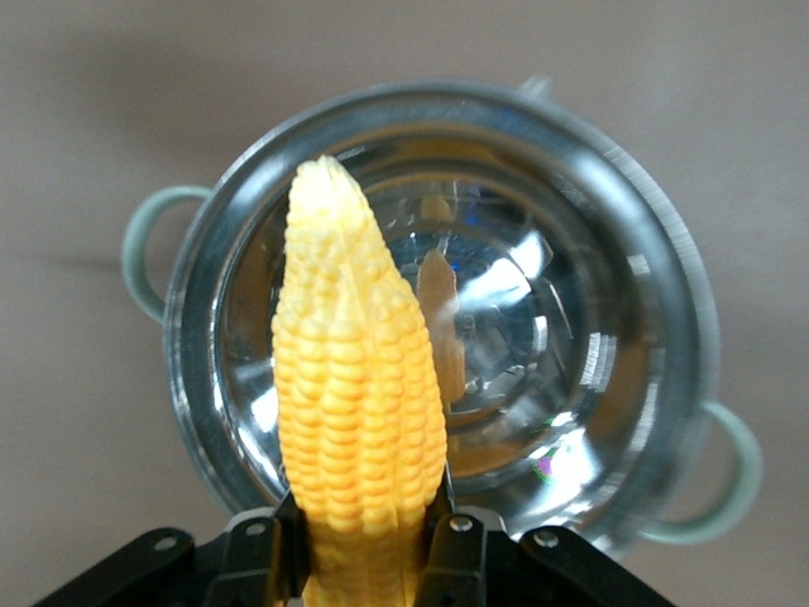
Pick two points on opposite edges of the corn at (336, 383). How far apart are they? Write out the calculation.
Physical size: about 4.0 cm
Edge pixels: (276, 388), (435, 375)
Apparent size = sqrt((435 - 276)^2 + (388 - 375)^2) = 160 px
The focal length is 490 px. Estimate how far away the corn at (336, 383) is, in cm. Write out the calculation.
Depth = focal length * physical size / apparent size = 490 * 4.0 / 160 = 12.2 cm
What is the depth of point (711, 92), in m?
0.30
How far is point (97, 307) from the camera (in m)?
0.37
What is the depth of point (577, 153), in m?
0.20
